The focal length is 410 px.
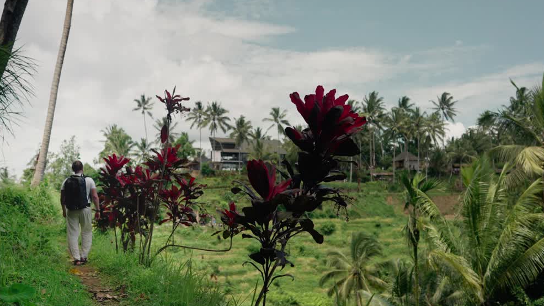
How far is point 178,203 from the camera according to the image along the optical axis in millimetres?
5612

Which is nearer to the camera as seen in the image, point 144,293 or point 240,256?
point 144,293

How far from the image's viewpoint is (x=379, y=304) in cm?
1958

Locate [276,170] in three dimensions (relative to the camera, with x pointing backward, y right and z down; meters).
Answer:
(-2.73, 0.03, 0.12)

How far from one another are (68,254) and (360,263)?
84.4 ft

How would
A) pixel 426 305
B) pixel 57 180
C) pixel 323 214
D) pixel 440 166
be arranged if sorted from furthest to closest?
pixel 440 166 > pixel 323 214 > pixel 426 305 > pixel 57 180

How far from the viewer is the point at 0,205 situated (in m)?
4.65

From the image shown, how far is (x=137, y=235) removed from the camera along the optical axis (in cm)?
1059

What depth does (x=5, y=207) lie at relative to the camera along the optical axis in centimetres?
485

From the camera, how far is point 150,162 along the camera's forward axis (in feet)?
18.3

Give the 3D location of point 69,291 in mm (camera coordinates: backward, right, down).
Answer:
(-3596, -1844, 1267)

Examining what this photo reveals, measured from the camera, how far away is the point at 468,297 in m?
15.5

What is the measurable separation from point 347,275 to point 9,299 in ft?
92.8

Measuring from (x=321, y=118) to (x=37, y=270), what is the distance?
3.09 meters

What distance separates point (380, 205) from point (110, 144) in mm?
31683

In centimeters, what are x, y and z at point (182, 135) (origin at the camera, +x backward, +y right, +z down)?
(-4475, -993, -194)

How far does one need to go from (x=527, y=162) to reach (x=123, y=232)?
15.2 meters

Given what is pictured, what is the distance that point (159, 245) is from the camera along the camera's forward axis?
317 inches

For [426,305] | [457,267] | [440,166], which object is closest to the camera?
[457,267]

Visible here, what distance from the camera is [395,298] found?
73.1 feet

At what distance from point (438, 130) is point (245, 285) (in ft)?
130
